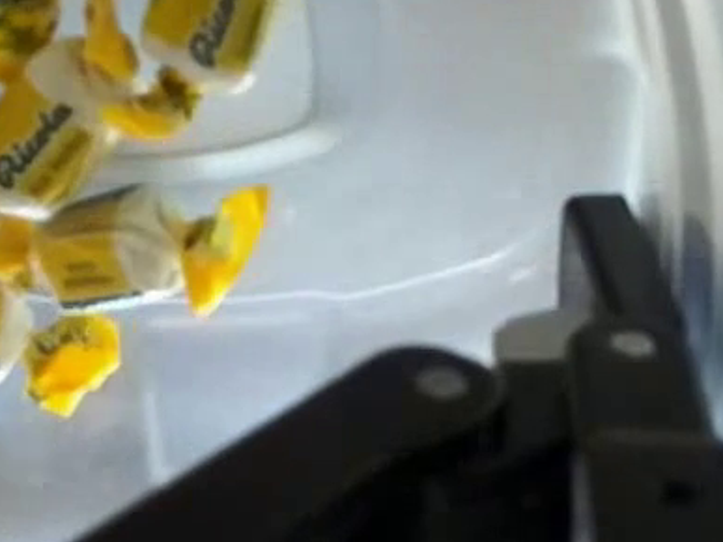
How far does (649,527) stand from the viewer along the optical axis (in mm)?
95

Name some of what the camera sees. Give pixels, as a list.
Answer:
- translucent plastic bowl [439, 58]

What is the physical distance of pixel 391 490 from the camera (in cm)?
11.3

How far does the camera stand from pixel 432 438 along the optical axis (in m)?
0.116

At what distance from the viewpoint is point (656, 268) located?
0.149 meters

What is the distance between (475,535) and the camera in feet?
0.407

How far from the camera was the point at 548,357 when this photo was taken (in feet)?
0.449
